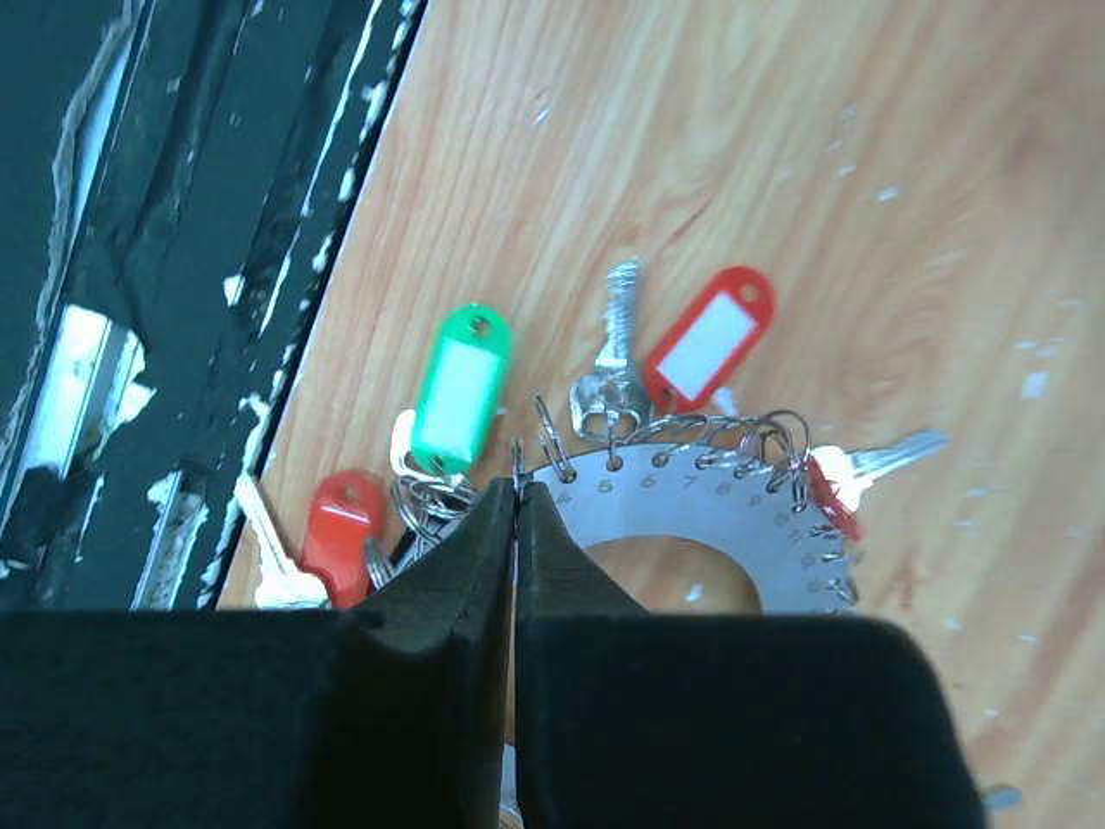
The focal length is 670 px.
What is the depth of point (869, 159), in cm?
19.3
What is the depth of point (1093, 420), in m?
0.214
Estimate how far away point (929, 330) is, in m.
0.204
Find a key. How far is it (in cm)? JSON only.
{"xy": [612, 387], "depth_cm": 19.8}
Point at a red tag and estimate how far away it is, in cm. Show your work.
Pixel: (731, 315)
Edges: (656, 406), (762, 276)
Apparent size = sqrt((762 - 656)^2 + (406 - 276)^2) = 168 px
Physical size: about 4.9 cm
Distance from the camera = focal length * physical size / apparent size = 670 * 4.9 / 168 = 19.5 cm
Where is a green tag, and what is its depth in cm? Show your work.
Pixel: (470, 358)
Edges: (440, 463), (486, 306)
Apparent size = sqrt((486 - 440)^2 + (463 - 306)^2) = 164 px
Physical size: about 4.6 cm
Distance from the camera = focal length * physical size / apparent size = 670 * 4.6 / 164 = 18.8 cm
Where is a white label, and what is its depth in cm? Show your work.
Pixel: (693, 363)
Edges: (673, 386), (739, 306)
Apparent size = sqrt((739 - 673)^2 + (386 - 306)^2) = 104 px
Physical size: about 3.0 cm
Distance from the camera = focal length * physical size / apparent size = 670 * 3.0 / 104 = 19.3 cm
